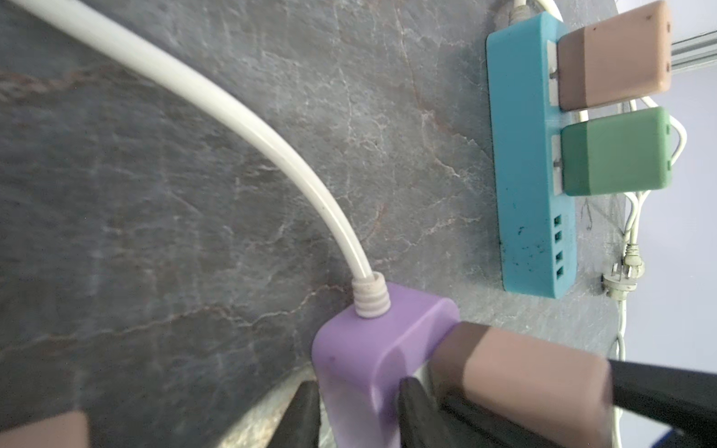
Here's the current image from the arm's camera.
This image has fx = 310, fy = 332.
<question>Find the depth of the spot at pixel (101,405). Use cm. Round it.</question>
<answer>Its depth is about 7 cm.</answer>
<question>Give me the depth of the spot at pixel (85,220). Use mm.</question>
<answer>The camera is 70 mm from the spot at pixel (85,220).</answer>
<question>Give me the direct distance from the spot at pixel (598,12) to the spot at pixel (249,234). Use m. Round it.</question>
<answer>That's roughly 0.49 m.</answer>
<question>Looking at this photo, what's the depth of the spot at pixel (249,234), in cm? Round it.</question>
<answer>Maybe 10 cm.</answer>
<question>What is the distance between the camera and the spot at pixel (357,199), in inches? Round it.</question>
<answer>Estimated at 5 in.</answer>
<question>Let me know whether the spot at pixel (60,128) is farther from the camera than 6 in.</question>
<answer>no</answer>
